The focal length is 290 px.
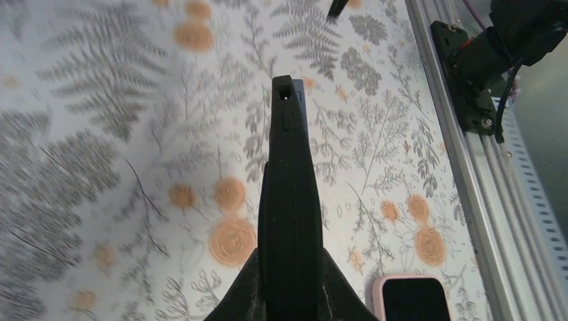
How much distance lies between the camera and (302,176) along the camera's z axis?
0.250 feet

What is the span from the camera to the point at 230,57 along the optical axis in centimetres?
31.0

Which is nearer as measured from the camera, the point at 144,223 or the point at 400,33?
the point at 144,223

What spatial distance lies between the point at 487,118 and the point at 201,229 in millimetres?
403

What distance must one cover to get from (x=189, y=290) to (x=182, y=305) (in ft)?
0.035

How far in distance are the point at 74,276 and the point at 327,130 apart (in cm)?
24.9

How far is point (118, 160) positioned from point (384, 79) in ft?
1.057

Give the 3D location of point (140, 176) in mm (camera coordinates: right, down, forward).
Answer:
(-116, 14, 232)

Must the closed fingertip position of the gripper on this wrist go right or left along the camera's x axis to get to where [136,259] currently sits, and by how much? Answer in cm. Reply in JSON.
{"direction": "left", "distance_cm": 10.9}

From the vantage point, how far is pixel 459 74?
412 mm

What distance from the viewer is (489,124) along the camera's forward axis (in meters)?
0.391

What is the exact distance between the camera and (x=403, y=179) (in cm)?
32.2

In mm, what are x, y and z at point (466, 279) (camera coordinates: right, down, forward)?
(188, 124, 297)

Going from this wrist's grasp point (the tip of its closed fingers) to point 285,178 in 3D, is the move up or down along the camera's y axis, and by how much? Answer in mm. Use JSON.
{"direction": "up", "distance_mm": 30}

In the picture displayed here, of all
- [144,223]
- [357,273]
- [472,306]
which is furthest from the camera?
[472,306]

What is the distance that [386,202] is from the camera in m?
0.302

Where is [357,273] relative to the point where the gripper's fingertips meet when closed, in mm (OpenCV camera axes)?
(63, 68, 165)

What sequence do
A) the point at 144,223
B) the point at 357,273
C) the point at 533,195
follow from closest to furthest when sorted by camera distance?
1. the point at 144,223
2. the point at 357,273
3. the point at 533,195

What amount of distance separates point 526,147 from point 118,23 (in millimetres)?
547

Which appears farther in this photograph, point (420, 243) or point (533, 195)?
point (533, 195)

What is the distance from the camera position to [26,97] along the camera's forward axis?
22.6 centimetres

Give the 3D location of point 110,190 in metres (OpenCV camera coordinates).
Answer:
(-0.134, 0.024, 0.220)

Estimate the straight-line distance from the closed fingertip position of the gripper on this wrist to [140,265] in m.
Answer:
0.160

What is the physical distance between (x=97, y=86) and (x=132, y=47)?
0.054m

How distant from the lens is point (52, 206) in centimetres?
20.4

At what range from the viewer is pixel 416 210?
0.311 meters
